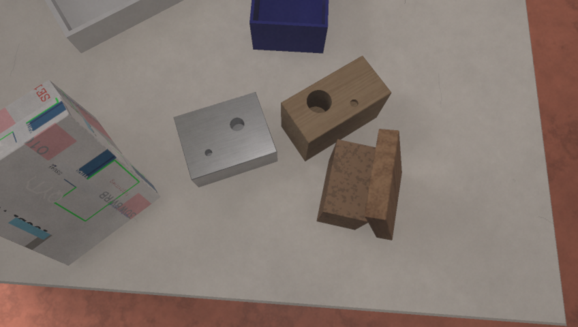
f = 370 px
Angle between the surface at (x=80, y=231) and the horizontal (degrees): 69
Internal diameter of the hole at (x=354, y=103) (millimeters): 6
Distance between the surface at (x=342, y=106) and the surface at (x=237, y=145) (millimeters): 89
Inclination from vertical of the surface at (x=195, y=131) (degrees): 90
